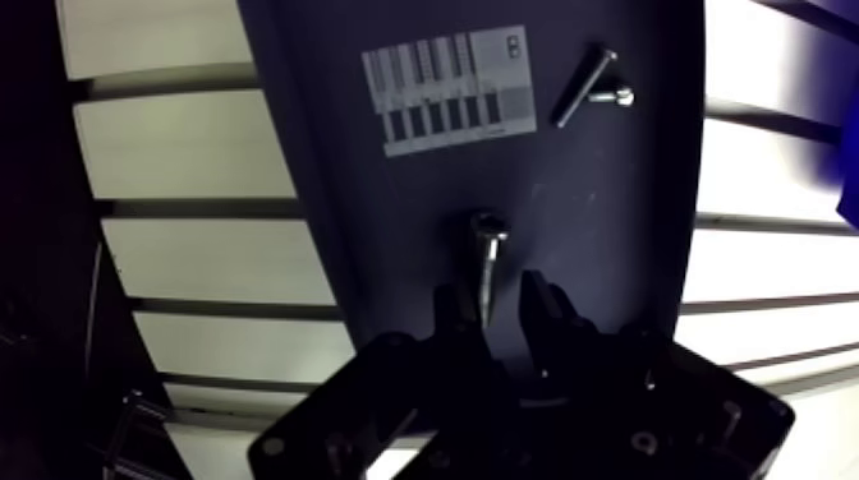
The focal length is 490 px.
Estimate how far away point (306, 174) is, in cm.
14.4
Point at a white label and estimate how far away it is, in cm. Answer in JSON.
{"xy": [448, 90], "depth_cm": 14.7}
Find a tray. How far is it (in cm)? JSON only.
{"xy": [615, 217], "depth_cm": 17.5}
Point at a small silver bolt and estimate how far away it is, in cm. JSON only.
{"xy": [615, 97], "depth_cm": 14.3}
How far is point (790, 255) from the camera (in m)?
0.199
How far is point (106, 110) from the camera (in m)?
0.149
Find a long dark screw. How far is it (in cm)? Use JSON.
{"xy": [584, 87], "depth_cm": 14.3}
